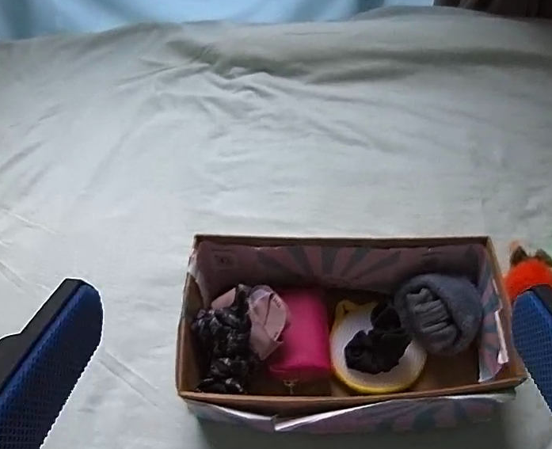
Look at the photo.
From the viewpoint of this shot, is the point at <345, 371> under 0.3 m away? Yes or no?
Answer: no
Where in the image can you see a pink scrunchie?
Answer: <267, 312>
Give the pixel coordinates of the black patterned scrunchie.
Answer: <222, 344>
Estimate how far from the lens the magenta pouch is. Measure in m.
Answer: roughly 0.492 m
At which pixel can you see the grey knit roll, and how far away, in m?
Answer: <439, 316>, 0.472 m
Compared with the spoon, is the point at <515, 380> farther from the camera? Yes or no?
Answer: I don't see the spoon anywhere in the frame.
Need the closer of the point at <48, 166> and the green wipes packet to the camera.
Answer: I don't see the green wipes packet anywhere in the frame.
